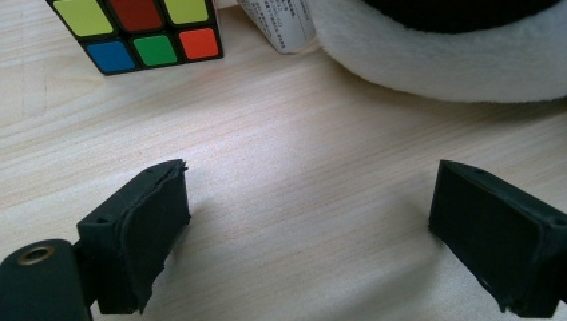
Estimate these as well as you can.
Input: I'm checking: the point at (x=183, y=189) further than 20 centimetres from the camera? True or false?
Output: False.
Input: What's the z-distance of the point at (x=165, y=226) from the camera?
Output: 7.5 centimetres.
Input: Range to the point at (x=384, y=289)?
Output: 9.1 centimetres.
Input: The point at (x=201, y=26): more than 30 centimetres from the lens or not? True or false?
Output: False.
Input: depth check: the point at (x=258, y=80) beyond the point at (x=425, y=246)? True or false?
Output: True.
